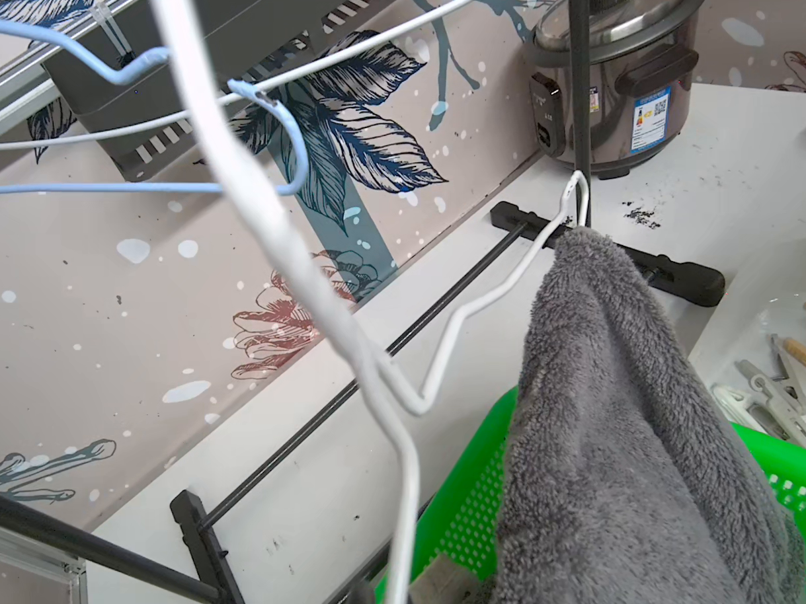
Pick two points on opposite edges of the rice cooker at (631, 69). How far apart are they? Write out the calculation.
Physical span ≈ 20.1 cm
Opposite edges: (525, 54), (691, 78)
Apparent span = √((691 − 525)² + (78 − 54)²) = 168 px
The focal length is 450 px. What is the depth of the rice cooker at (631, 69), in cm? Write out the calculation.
Distance = focal length × physical span ÷ apparent span = 450 × 20.1 ÷ 168 = 53.8 cm
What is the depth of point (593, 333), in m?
0.195
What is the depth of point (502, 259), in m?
0.628
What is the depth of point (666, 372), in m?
0.187
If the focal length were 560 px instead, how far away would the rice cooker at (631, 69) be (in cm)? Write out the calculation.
Distance = focal length × physical span ÷ apparent span = 560 × 20.1 ÷ 168 = 67.0 cm
